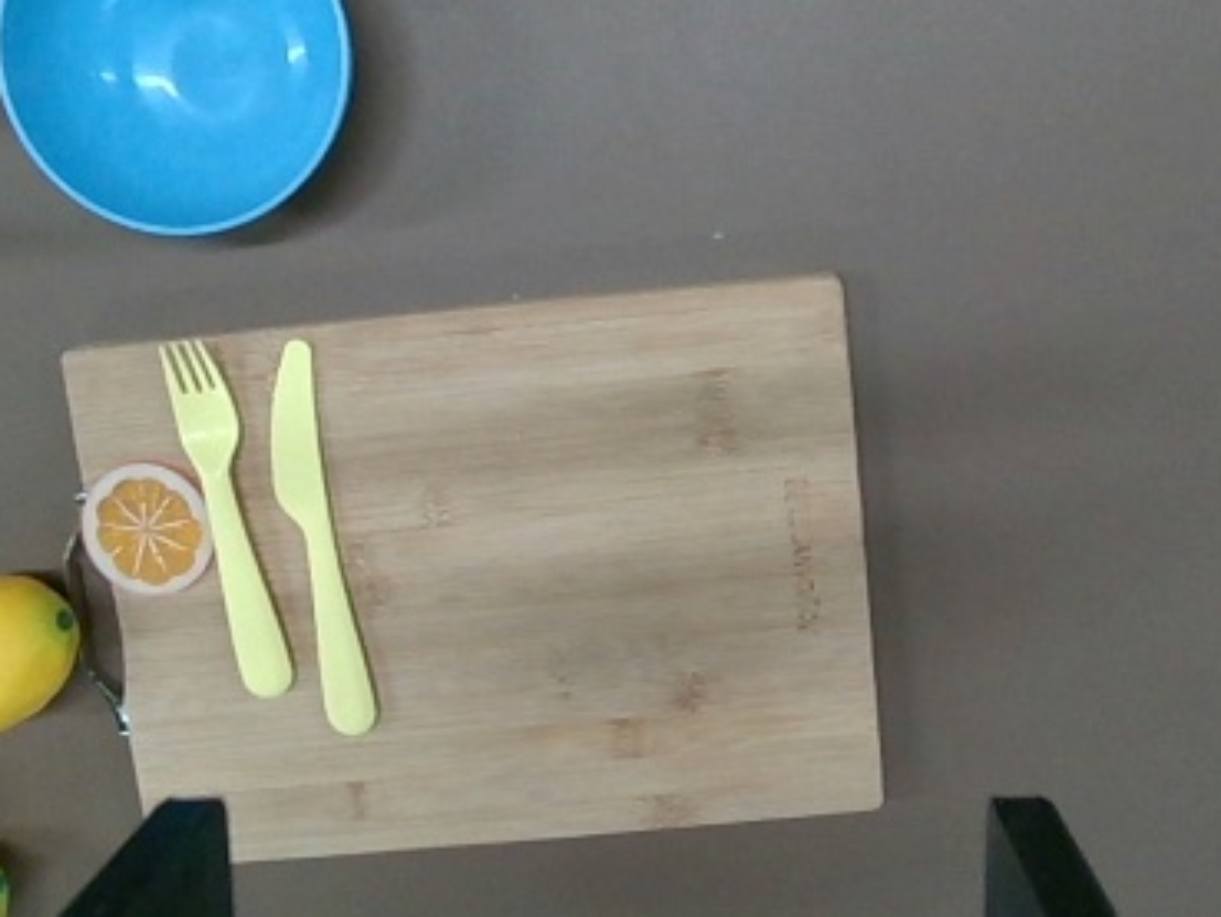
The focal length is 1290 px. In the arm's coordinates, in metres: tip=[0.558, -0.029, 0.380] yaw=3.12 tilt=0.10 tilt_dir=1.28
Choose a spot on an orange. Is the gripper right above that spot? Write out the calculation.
Orange: pixel (140, 518)
Where the gripper would land: (691, 326)
Error right in the image ≈ -0.235 m
Error up in the image ≈ -0.076 m
Image right, in the arm's axes = (cos(yaw), sin(yaw)) = (cos(3.12), sin(3.12)) = (-1.000, 0.022)
Image up, in the arm's axes = (-sin(yaw), cos(yaw)) = (-0.022, -1.000)
Move = error right × image right + error up × image up = -0.235 × (-1.000, 0.022) + (-0.076) × (-0.022, -1.000) = (0.237, 0.071) m
Goal = tip + move = (0.558, -0.029) + (0.237, 0.071) = (0.795, 0.042) m
Length of the move = √(0.237² + 0.071²) = 0.247 m
Lined up (within 0.02 m)? 0.247 ≥ 0.02, so no
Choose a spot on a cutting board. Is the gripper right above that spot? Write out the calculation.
Cutting board: pixel (603, 524)
Where the gripper would land: (691, 326)
Error right in the image ≈ -0.038 m
Error up in the image ≈ -0.084 m
Image right, in the arm's axes = (cos(yaw), sin(yaw)) = (cos(3.12), sin(3.12)) = (-1.000, 0.022)
Image up, in the arm's axes = (-sin(yaw), cos(yaw)) = (-0.022, -1.000)
Move = error right × image right + error up × image up = -0.038 × (-1.000, 0.022) + (-0.084) × (-0.022, -1.000) = (0.040, 0.083) m
Goal = tip + move = (0.558, -0.029) + (0.040, 0.083) = (0.598, 0.054) m
Length of the move = √(0.040² + 0.083²) = 0.092 m
Lined up (within 0.02 m)? 0.092 ≥ 0.02, so no
